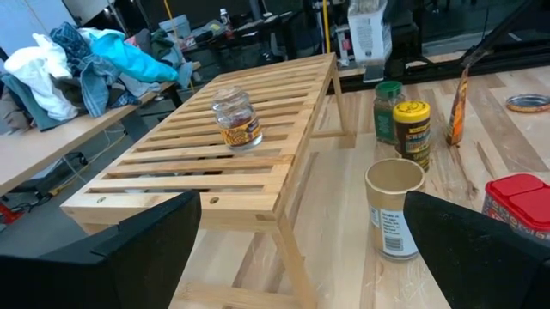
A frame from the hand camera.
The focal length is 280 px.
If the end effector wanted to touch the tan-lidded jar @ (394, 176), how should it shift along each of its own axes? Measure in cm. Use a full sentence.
Using the gripper's own axes, the move from the fingertips to the tan-lidded jar @ (394, 176) is 12.4cm to the right, 7.4cm down and 19.7cm forward.
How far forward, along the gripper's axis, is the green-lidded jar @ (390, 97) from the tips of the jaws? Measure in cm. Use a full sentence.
For the fingertips to be even with the green-lidded jar @ (390, 97), the arm must advance 36.9cm.
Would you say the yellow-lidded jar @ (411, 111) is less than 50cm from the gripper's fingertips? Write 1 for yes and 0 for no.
1
